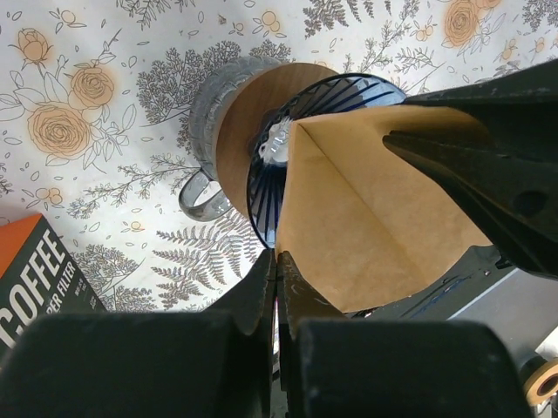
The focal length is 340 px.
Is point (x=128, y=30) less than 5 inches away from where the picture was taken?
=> No.
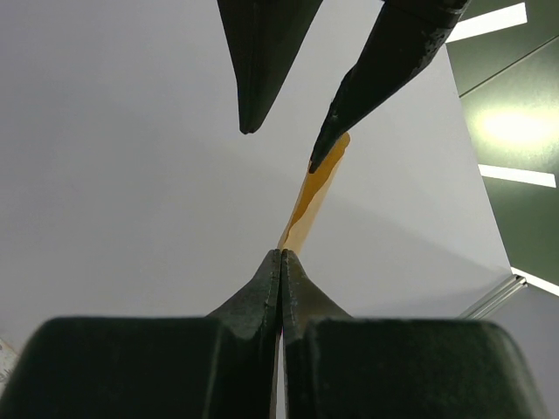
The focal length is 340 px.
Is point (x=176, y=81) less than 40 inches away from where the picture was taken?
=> Yes.
